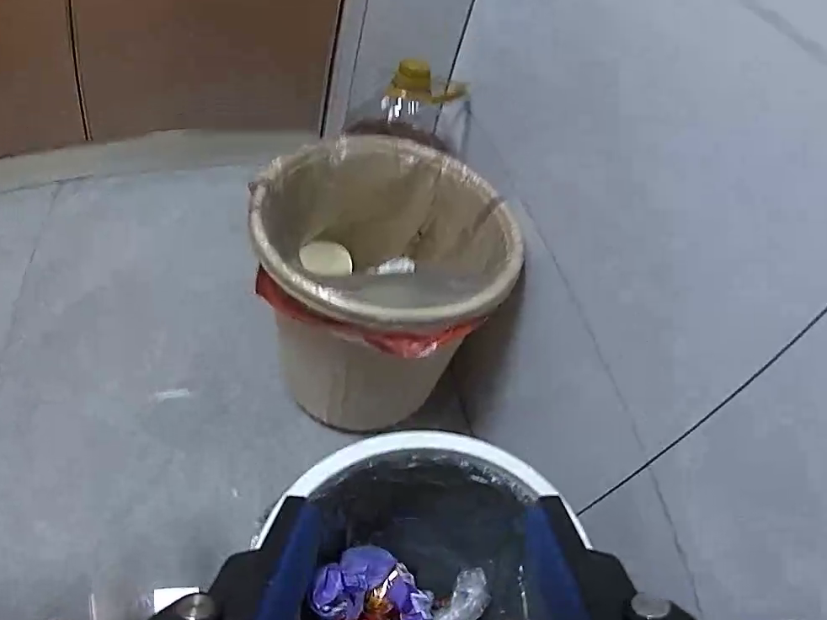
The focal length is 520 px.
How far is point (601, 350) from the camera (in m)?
0.418
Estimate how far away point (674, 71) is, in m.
0.290
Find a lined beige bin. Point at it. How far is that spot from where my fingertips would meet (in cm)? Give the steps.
Where the fingertips would meet: pixel (422, 506), depth ≈ 13.1 cm
Lined beige bin: pixel (357, 316), depth ≈ 41.6 cm
Forward = object depth - fingertip depth = 41.6 - 13.1 = 28.5 cm
Right of the fingertips ≈ -5.3 cm
Down from the fingertips ≈ -8.0 cm
Total distance = √(forward² + right² + down²) = √(28.5² + (-5.3)² + (-8.0)²) = 30.1 cm
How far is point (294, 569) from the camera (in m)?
0.095
